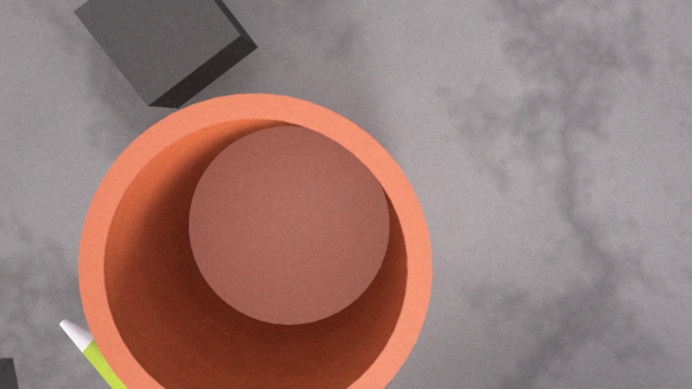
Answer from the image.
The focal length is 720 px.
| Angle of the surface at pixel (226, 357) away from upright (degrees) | 2 |
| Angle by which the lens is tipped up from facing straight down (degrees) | 6 |
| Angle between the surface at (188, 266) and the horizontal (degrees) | 87 |
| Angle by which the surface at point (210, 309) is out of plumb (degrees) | 3 |
